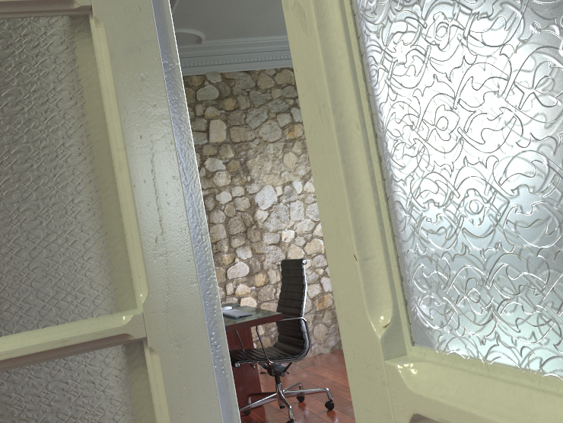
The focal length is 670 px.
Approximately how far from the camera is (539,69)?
22 centimetres

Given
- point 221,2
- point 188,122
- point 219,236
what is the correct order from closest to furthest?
point 188,122 → point 221,2 → point 219,236

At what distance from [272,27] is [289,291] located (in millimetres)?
2503

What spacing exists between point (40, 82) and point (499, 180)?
75cm

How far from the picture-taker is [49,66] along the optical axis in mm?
872

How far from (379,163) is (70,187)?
0.62 metres

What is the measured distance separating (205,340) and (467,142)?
68 cm

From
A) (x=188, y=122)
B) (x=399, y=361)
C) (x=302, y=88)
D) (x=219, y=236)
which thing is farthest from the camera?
(x=219, y=236)

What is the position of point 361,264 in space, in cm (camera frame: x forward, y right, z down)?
(35, 4, 3)

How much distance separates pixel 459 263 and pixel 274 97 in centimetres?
632

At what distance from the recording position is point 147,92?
892 mm

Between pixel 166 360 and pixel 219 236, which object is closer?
pixel 166 360

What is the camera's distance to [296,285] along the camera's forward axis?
458 cm

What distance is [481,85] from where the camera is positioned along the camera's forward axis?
0.25 meters

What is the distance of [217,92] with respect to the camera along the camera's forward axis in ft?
20.8

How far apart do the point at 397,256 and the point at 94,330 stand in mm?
604

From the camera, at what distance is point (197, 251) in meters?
0.91

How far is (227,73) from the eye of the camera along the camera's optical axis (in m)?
6.37

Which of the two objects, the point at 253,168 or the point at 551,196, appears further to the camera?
the point at 253,168

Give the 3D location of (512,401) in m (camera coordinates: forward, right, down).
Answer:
(0.25, 0.09, 0.07)

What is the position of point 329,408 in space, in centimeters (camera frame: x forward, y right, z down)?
(449, 32, 131)

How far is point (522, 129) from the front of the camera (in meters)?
0.23
